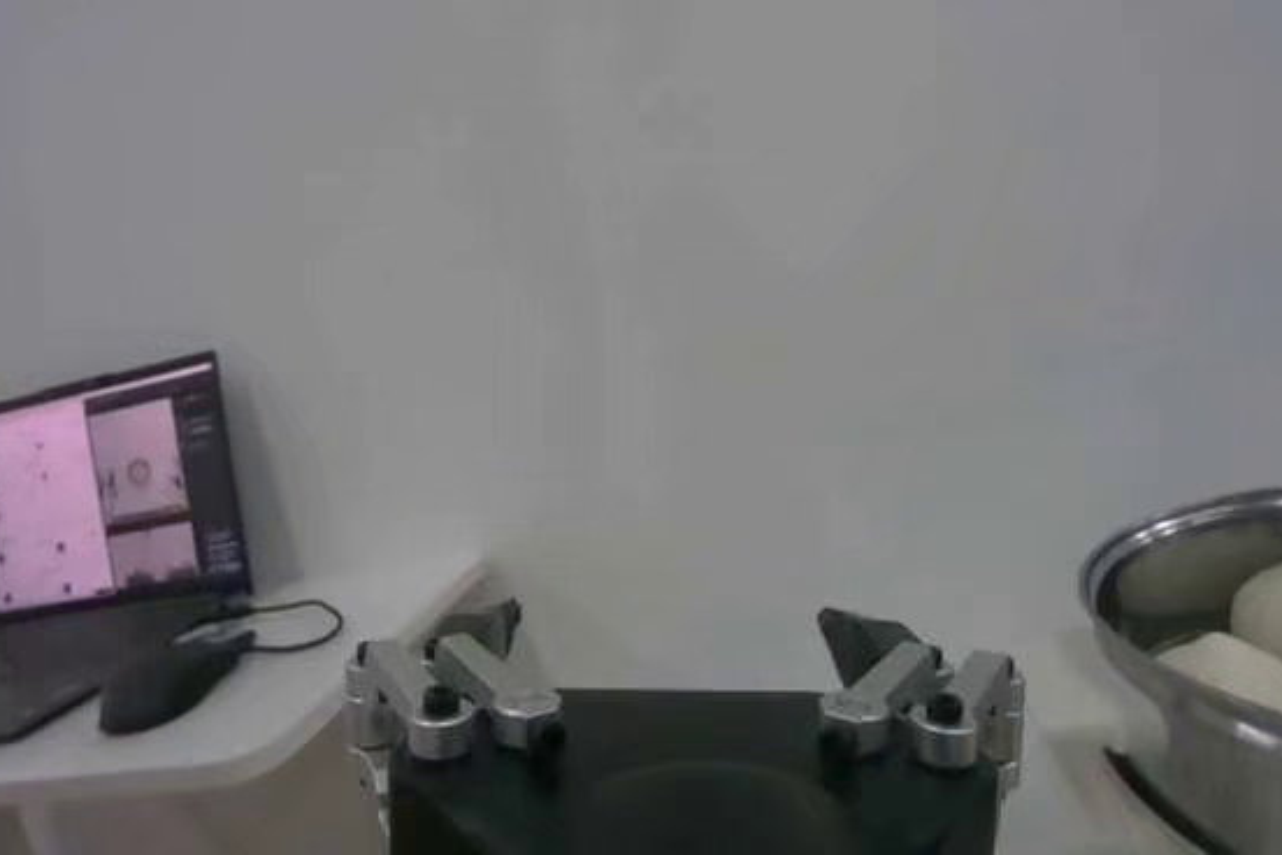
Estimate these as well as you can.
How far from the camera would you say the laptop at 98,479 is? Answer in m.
Depth: 0.820 meters.
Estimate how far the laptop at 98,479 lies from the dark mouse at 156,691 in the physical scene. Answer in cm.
The distance is about 41.7 centimeters.
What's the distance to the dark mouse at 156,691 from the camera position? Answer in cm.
The camera is 51.6 centimeters from the dark mouse at 156,691.
